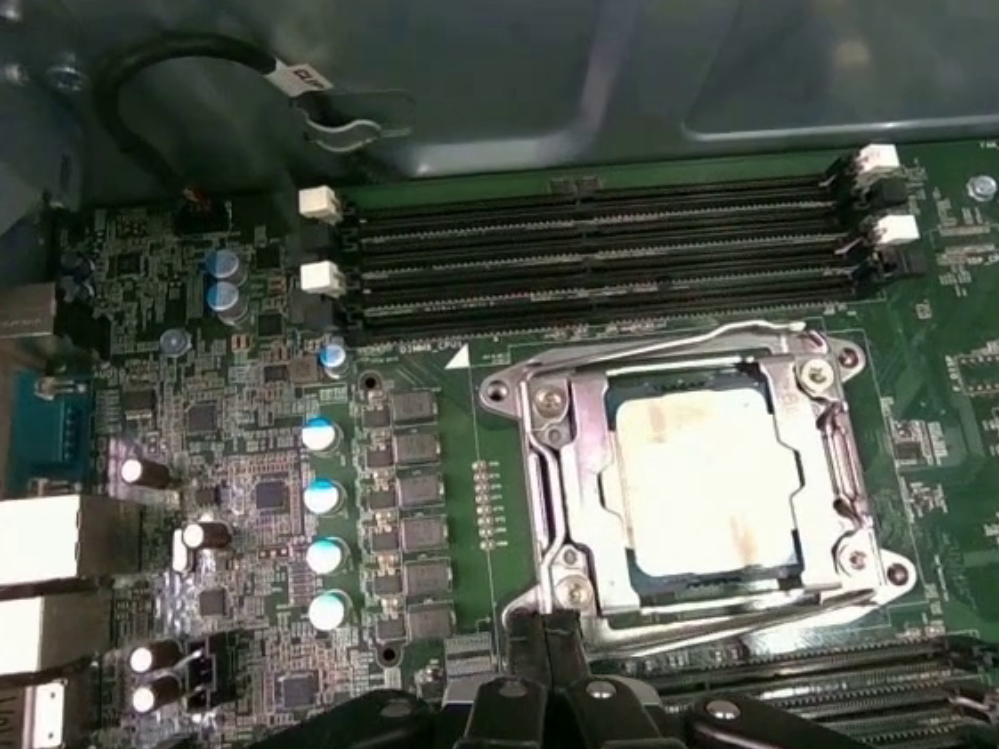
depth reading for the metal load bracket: 17.6 centimetres
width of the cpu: 4.6 centimetres
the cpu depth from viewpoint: 17.3 centimetres
